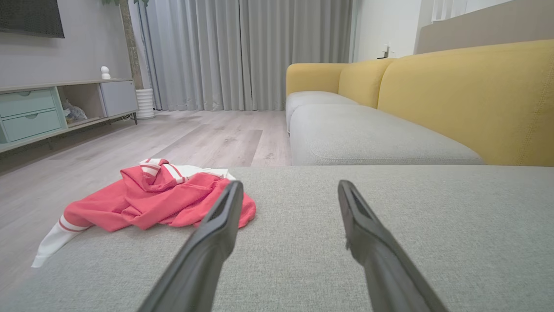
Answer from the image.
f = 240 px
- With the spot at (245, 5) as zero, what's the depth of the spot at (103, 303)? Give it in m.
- Around -3.21 m.
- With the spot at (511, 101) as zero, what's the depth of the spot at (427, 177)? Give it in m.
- Around -0.23 m.
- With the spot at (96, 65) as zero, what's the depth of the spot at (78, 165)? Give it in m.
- Around -1.05 m.
